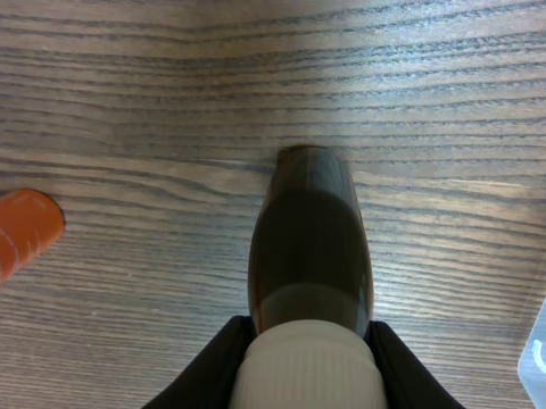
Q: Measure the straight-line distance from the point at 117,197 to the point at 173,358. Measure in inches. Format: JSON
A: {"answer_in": 3.7}
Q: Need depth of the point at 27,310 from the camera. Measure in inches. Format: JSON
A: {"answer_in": 7.9}
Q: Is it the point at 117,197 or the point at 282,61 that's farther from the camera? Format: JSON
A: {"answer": "point at 117,197"}
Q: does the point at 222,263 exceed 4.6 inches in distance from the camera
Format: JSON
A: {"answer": true}
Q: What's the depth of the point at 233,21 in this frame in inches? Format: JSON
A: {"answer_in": 5.3}
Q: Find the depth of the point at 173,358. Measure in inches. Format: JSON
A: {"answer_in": 8.0}
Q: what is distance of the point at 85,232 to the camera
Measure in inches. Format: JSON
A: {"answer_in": 7.0}
